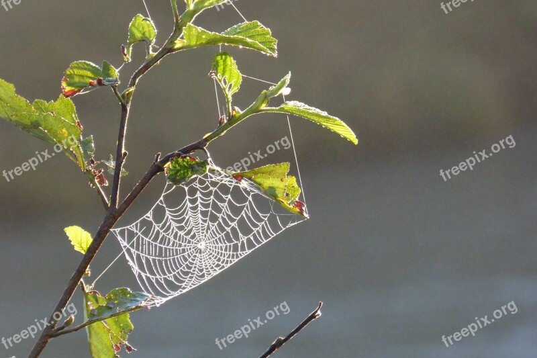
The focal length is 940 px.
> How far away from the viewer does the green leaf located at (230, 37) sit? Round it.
about 50 cm
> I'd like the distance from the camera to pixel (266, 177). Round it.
about 55 cm
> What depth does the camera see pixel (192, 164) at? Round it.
about 52 cm
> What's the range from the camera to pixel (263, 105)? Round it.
about 53 cm
